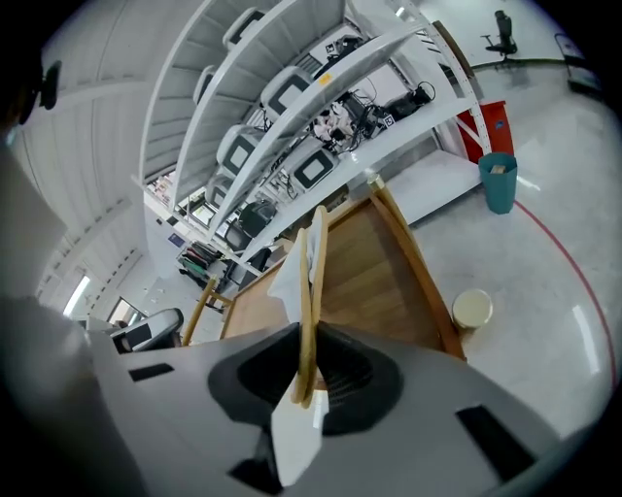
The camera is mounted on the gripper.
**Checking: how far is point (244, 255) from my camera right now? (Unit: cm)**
128.2 centimeters.

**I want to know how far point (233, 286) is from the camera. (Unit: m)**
3.157 meters.

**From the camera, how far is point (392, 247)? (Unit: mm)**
184 millimeters.

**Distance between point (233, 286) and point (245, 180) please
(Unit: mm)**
3034 millimeters.

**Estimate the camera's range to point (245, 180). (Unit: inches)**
29.9 inches.

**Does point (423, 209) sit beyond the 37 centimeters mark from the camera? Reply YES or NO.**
YES.

